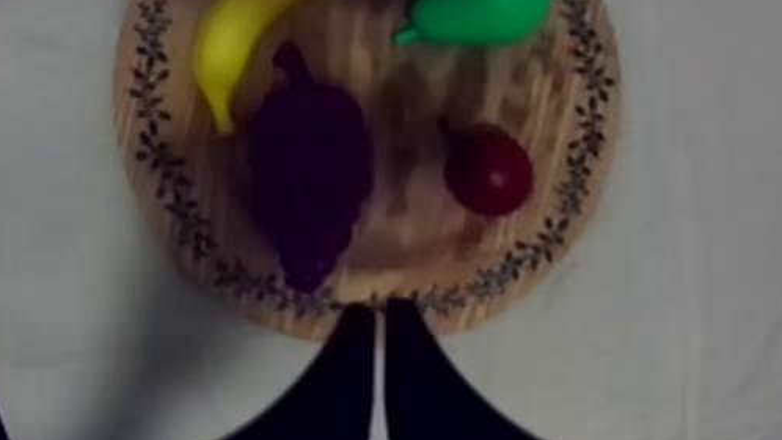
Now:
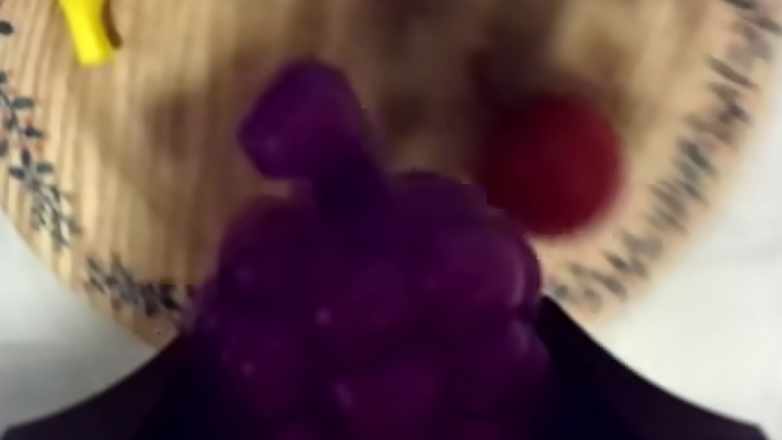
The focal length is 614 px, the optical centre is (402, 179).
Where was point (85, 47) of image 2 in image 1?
[221, 125]
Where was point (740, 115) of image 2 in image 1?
[598, 136]
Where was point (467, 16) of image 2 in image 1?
[434, 99]
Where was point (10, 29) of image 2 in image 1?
[168, 115]
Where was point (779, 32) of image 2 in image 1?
[610, 82]
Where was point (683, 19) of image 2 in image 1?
[554, 86]
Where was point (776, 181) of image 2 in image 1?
[636, 177]
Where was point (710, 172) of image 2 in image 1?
[587, 172]
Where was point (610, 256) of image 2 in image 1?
[535, 231]
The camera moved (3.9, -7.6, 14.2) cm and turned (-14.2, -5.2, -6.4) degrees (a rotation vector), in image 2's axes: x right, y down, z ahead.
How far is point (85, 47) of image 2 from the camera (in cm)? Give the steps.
Match in image 1: (221, 125)
Lens distortion: too large to triangulate
Depth ~ 17.1 cm
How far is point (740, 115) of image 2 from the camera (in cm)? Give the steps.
Match in image 1: (598, 136)
Lens distortion: too large to triangulate
Depth ~ 20.0 cm
